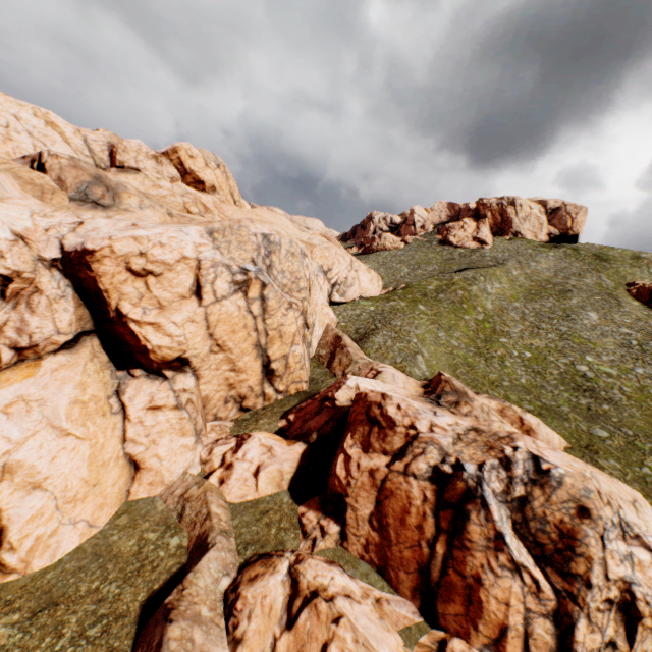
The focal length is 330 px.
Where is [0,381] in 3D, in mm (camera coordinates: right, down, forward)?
(-17285, 2949, 17312)

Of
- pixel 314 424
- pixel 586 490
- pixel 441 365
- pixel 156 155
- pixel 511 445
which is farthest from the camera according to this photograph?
pixel 156 155

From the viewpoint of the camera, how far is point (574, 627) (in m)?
12.4

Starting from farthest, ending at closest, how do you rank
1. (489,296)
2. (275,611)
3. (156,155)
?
(489,296)
(156,155)
(275,611)

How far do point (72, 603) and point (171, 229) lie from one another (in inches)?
803

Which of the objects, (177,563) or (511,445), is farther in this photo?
(511,445)

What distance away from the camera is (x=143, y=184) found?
3259cm

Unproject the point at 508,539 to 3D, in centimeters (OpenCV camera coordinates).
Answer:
(788, 920, 1405)

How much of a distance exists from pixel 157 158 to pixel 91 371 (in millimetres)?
31456

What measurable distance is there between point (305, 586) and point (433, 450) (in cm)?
866

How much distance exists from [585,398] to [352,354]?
949 inches

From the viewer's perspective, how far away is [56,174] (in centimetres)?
2706

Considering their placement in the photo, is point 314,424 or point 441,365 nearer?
point 314,424

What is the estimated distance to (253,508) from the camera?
1877cm

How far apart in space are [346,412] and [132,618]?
15.2 meters

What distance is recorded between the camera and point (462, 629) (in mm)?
13242

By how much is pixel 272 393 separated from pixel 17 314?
1776cm

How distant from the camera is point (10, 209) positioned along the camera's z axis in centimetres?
2167

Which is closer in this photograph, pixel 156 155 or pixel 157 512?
pixel 157 512

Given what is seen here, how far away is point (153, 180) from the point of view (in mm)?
33375

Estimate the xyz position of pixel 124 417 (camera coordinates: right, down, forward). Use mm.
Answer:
(-12633, 5725, 20469)

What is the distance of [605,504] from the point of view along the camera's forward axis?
1426cm

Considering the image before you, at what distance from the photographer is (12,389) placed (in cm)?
1678
